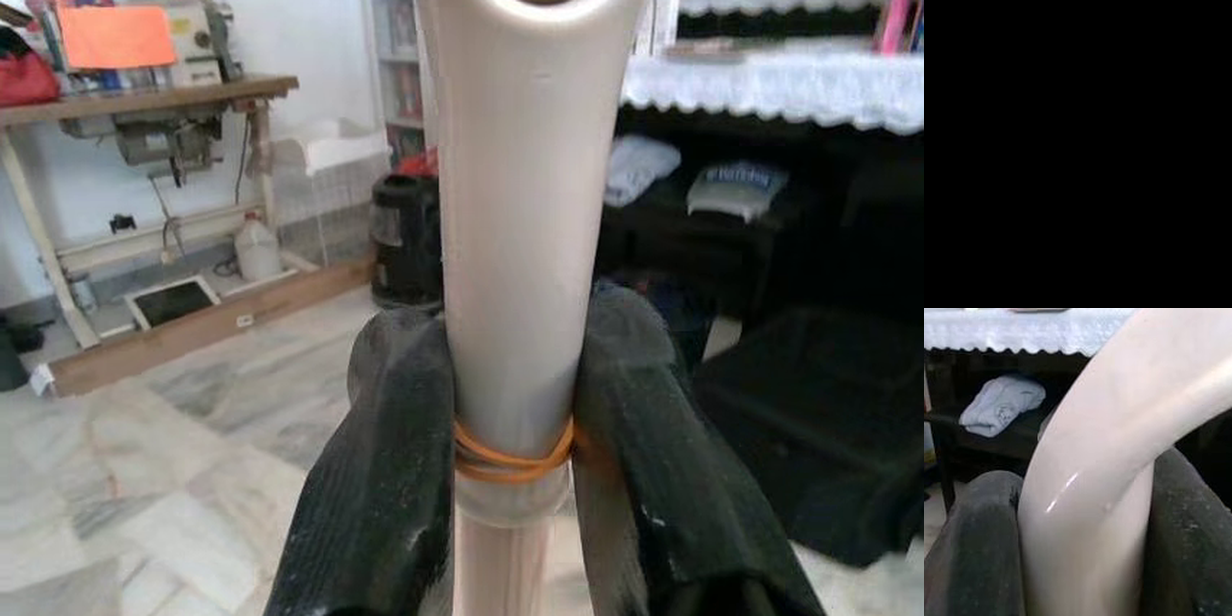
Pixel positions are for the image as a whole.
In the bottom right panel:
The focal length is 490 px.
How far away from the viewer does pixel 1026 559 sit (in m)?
0.071

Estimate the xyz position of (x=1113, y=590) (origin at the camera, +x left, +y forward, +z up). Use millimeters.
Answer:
(-5, 73, -19)

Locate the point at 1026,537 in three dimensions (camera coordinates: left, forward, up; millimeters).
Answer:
(8, 70, -11)

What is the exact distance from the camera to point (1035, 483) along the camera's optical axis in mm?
69

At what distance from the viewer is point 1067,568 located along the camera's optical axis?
0.068m

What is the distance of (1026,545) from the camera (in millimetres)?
70

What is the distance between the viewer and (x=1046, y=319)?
1.276 metres

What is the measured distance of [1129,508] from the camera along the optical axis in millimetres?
66

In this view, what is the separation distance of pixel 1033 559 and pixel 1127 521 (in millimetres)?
15

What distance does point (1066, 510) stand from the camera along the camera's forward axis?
0.209ft

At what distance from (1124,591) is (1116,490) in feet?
0.066

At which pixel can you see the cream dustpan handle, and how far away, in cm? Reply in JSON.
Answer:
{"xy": [1085, 513], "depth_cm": 6.4}

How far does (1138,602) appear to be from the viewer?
7.8 centimetres
